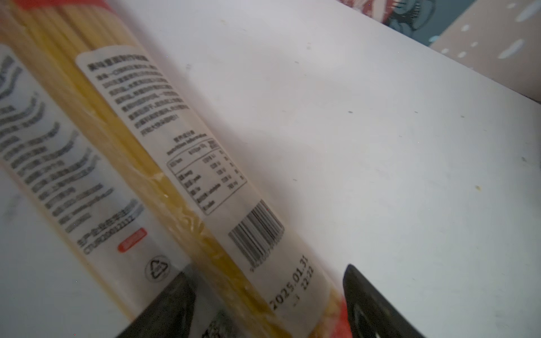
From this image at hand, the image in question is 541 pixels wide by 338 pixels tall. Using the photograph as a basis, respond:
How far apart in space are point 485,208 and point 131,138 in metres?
0.301

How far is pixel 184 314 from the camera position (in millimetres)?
82

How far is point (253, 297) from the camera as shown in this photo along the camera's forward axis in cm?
8.4

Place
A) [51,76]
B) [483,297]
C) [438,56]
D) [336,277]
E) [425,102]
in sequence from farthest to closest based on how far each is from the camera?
1. [438,56]
2. [425,102]
3. [483,297]
4. [336,277]
5. [51,76]

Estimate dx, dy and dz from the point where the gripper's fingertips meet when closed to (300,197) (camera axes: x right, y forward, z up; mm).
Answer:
(22, 37, 30)

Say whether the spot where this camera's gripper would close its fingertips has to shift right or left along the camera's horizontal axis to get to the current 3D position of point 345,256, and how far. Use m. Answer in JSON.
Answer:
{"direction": "right", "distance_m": 0.053}

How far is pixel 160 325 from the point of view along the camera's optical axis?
0.065 m

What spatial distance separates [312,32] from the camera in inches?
6.84

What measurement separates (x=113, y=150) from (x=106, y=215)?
0.027 m

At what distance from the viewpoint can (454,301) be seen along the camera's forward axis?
15.0 cm

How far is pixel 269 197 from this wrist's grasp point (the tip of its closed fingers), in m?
0.043

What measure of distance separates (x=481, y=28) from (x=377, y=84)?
24.2cm

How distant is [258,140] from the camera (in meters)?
0.131

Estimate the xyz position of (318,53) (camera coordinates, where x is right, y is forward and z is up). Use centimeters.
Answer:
(4.4, 17.0, 9.3)

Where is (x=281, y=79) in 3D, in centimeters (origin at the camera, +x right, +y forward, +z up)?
(0.9, 15.0, 6.3)

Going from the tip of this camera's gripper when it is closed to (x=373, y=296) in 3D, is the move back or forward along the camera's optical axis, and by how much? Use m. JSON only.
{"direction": "back", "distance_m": 0.022}

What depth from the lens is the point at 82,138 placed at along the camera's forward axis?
84mm

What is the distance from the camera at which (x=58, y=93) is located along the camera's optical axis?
8.2 cm

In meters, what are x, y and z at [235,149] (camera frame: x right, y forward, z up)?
(-0.022, 0.125, 0.009)

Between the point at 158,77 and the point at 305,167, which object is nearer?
the point at 158,77

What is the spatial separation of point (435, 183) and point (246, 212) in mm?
184

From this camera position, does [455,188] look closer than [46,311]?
No

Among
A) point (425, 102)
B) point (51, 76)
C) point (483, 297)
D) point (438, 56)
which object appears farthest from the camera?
point (438, 56)

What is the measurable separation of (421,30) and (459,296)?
269 millimetres

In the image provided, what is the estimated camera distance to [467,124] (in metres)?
0.216

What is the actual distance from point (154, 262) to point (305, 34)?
0.628 ft

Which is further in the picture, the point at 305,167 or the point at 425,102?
the point at 425,102
